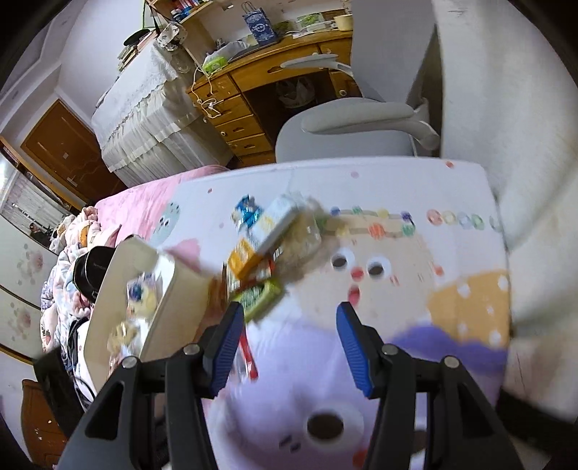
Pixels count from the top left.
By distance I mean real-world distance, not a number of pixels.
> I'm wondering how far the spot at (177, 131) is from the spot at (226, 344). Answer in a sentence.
It comes to 152.9 cm.
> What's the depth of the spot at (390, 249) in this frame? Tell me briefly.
Somewhere near 24.1 cm.
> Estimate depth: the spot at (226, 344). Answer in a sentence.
The camera is 8.3 cm from the spot at (226, 344).
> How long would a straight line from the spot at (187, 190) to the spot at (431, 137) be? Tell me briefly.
About 59.8 cm, straight-line.
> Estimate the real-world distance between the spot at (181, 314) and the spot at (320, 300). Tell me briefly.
Around 17.9 cm, point to point.
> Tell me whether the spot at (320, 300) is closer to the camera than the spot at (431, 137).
yes
